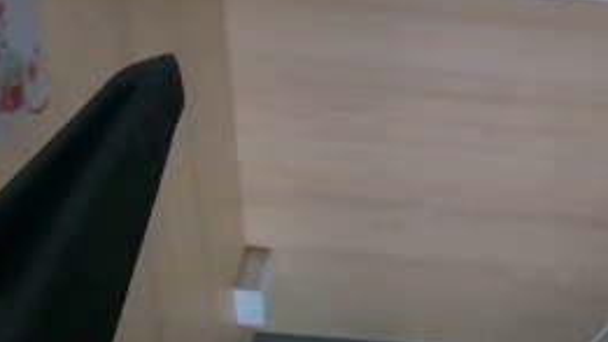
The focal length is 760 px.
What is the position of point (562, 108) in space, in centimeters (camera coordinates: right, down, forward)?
(32.8, -7.8, 93.7)

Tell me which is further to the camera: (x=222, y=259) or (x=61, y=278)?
(x=222, y=259)

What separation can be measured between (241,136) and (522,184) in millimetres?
389

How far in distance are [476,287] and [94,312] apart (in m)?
1.135

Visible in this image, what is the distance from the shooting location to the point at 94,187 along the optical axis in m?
0.103

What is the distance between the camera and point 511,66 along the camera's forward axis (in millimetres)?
908

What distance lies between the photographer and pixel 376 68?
94.2 cm

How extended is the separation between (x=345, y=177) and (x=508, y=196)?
0.753ft

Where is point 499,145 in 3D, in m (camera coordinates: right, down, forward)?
(0.260, -0.033, 0.994)

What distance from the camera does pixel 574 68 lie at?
89.5cm

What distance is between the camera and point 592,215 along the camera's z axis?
104.5 centimetres

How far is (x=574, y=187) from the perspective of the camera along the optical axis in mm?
1019

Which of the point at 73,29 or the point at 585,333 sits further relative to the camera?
the point at 585,333

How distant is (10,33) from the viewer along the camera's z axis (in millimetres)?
483

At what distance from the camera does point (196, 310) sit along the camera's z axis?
3.168 ft

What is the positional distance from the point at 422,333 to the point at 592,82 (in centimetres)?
55.9

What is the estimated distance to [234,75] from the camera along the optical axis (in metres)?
0.983

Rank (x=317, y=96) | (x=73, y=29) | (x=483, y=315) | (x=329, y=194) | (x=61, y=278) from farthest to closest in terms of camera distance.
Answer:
(x=483, y=315) → (x=329, y=194) → (x=317, y=96) → (x=73, y=29) → (x=61, y=278)

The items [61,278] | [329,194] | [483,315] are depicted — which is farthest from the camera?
[483,315]

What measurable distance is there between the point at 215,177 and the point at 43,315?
895mm

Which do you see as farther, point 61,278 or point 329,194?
point 329,194

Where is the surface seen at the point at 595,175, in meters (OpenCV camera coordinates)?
(0.395, 0.008, 1.000)
